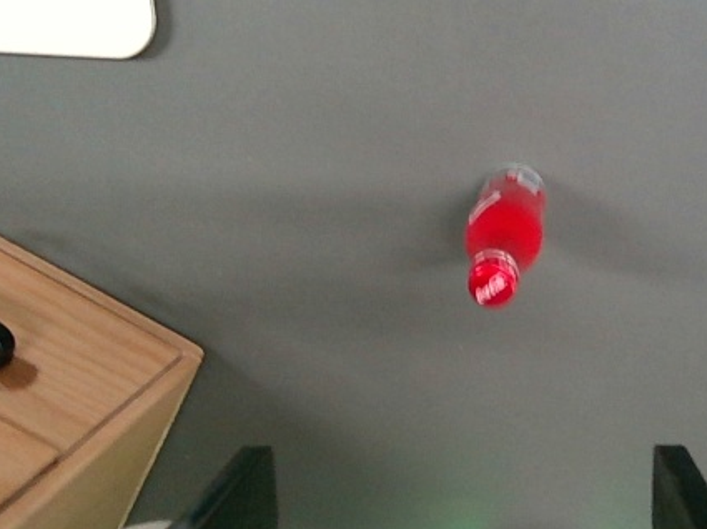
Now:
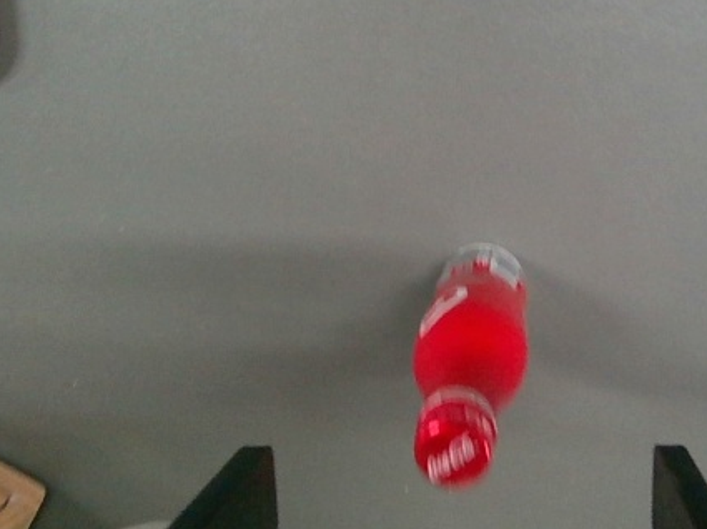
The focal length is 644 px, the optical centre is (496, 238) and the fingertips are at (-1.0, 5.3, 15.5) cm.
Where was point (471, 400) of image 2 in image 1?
[502, 256]
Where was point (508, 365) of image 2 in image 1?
[529, 241]
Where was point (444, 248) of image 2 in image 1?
[485, 168]
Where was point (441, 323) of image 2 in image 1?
[483, 214]
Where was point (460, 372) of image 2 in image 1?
[496, 242]
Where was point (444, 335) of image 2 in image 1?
[485, 221]
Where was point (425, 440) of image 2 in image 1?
[473, 279]
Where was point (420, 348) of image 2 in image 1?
[469, 231]
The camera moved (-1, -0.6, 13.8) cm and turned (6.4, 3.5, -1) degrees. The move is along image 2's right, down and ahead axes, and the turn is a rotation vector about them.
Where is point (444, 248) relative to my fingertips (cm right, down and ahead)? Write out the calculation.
Match in image 1: (485, 168)
Lens distortion: small
With the camera's turn undone = (485, 168) rotated by (-6.4, -3.5, 1) degrees = (446, 240)
Shift in y = 240 − 248 = -8 px, too small to triangulate
Estimated depth ≈ 38.6 cm
Right of the camera = (x − centre x) × depth ÷ focal length = (444 − 496) × 38.6 ÷ 644 = -3.1 cm
Down from the camera = (y − centre y) × depth ÷ focal length = (248 − 238) × 38.6 ÷ 644 = 0.6 cm
Offset = (right, down, depth) − fingertips = (-3.1, 0.6, 38.6) − (-1.0, 5.3, 15.5) = (-2.1, -4.7, 23.1) cm
Would the fingertips close on that exact spot? no
